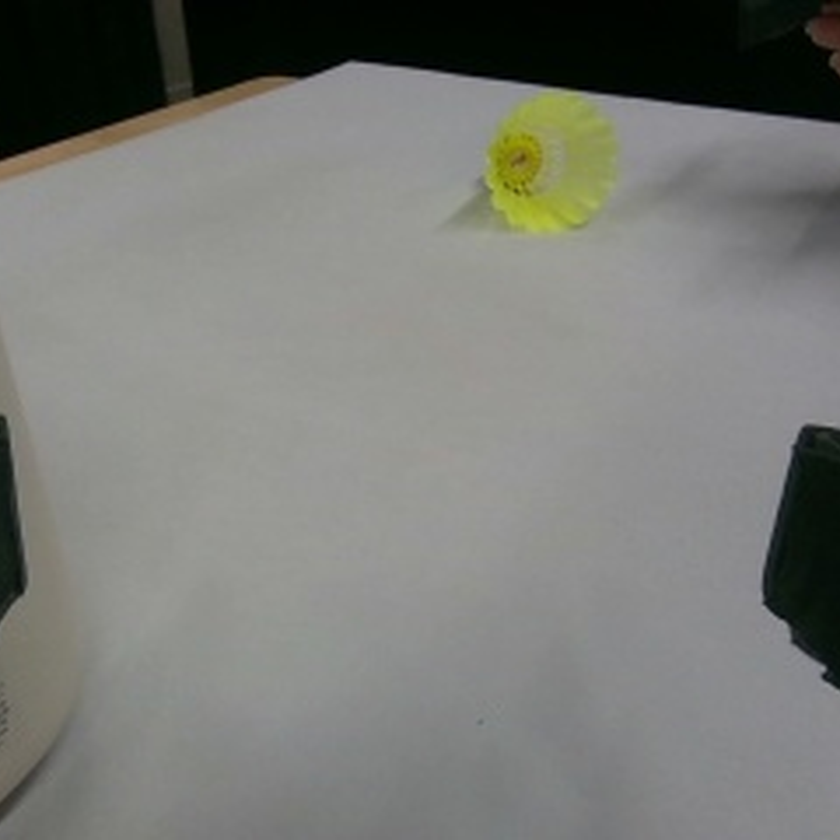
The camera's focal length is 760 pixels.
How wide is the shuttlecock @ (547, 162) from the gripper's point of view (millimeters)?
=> Roughly 61 mm.
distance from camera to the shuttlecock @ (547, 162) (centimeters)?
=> Roughly 37.5 cm.
